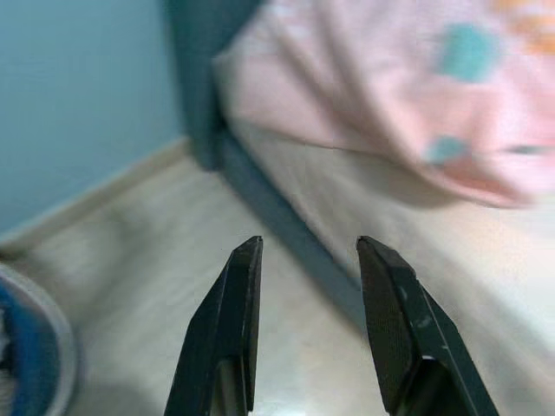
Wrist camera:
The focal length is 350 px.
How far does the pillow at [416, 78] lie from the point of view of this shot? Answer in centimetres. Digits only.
31.4
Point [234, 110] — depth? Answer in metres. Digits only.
0.465
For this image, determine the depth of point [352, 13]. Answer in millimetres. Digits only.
337
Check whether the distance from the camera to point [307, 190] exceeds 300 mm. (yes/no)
Yes
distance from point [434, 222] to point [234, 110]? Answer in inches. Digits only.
11.0
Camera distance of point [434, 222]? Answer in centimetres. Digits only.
38.5
